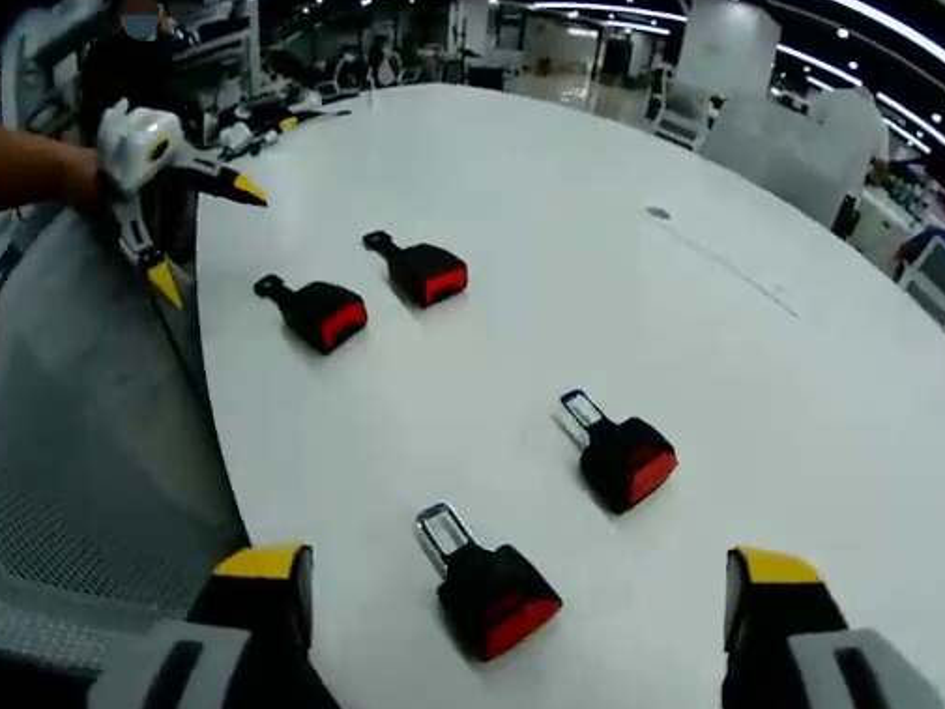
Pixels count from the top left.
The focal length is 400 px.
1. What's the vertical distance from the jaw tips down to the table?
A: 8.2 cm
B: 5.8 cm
A
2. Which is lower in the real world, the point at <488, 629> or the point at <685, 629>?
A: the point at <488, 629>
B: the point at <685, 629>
B
